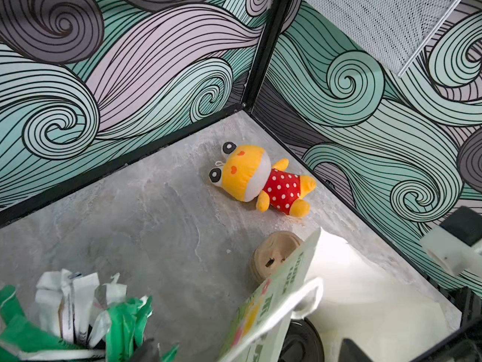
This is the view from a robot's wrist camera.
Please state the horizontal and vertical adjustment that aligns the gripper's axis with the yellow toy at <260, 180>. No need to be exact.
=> 0.03 m right / 0.09 m down.
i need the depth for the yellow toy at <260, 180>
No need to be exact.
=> 0.50 m.
